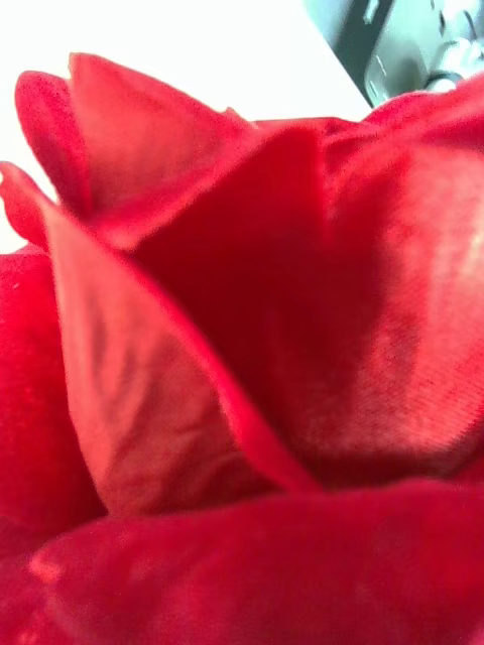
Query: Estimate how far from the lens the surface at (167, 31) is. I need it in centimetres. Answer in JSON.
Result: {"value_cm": 23.1}
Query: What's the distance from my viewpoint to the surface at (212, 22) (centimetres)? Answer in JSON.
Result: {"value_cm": 25.0}
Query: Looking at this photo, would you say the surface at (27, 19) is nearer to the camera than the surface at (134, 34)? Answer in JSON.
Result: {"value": true}
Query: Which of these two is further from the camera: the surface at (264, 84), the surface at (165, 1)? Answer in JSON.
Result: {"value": "surface at (264, 84)"}
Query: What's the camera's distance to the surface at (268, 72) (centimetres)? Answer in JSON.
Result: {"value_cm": 29.4}
